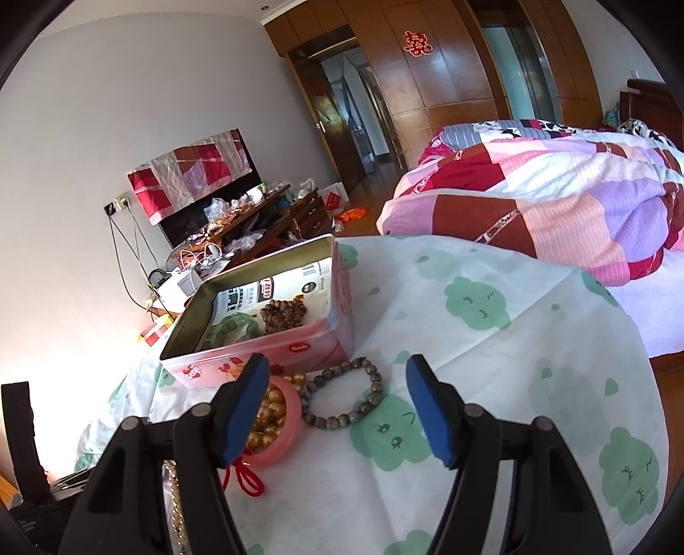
**Depth of the spot at pixel (x=401, y=168) from the viewer?
(A) 7.6 meters
(B) 3.3 meters
(C) 5.0 meters**
(B)

**Estimate the camera's range to the spot at pixel (x=308, y=259). No need to be exact.**
0.3 meters

**Is the spot at pixel (x=500, y=270) less than 0.33 meters away from where the picture was taken?
(A) Yes
(B) No**
(A)

